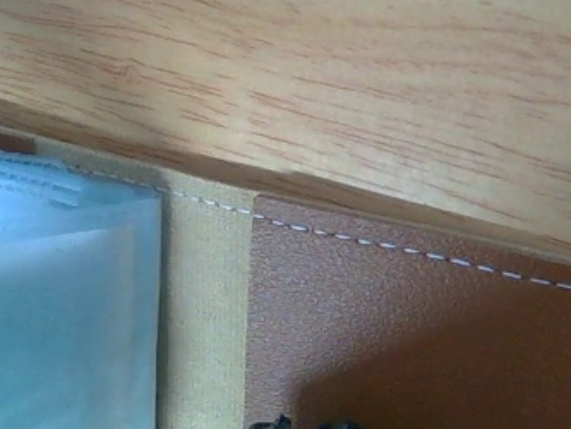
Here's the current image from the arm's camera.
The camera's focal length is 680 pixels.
Relative to the camera, the spot at pixel 83,184 sits at a depth of 98 millimeters.
The spot at pixel 559,313 has a depth from the camera of 77 millimeters.
Straight-line distance, the spot at pixel 191,222 to the spot at pixel 180,64: 23 millimeters.
The range from the camera to the spot at pixel 342,175 is 88 millimeters.
